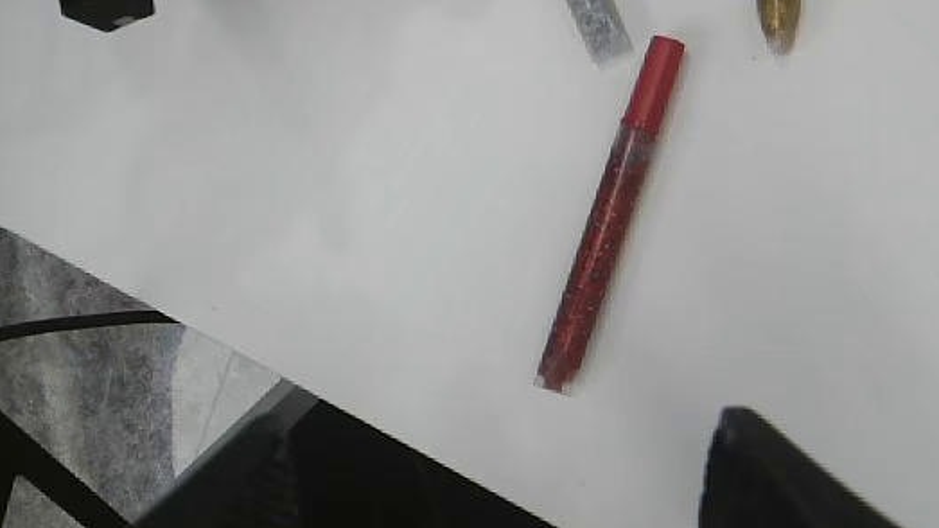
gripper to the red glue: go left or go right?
Right.

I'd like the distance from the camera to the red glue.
Approx. 12.1 inches.

